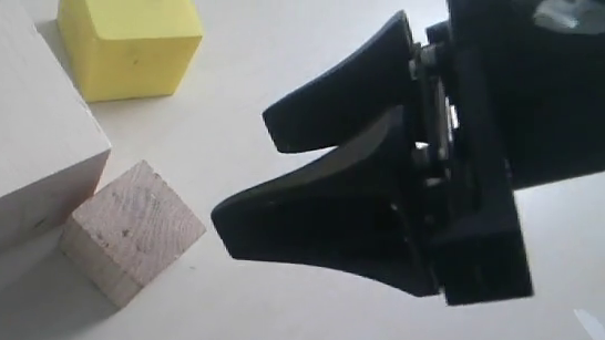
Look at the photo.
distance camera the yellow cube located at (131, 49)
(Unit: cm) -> The depth is 29.5 cm.
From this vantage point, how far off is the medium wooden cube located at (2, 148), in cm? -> It's 22.1 cm away.
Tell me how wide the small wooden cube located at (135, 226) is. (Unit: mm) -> It measures about 64 mm.
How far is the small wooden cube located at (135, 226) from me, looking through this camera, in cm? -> 26.5 cm, roughly.
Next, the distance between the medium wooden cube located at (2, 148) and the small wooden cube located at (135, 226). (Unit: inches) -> ~2.7 in
